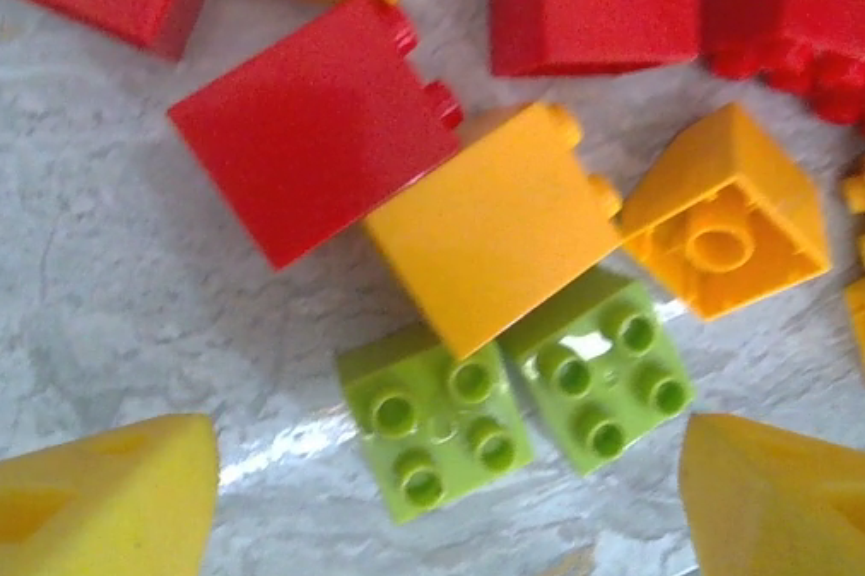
Q: If you guide a person facing the camera toward the orange-yellow plastic lego brick at x=722, y=219 by clock directions, with 12 straight ahead, is it closer to 9 o'clock or 3 o'clock?
a: 3 o'clock
b: 9 o'clock
A: b
Q: If you rotated this photo by 180 degrees, would the orange-yellow plastic lego brick at x=722, y=219 be the lower of the two, compared with the green lego at x=599, y=364?
a: no
b: yes
A: b
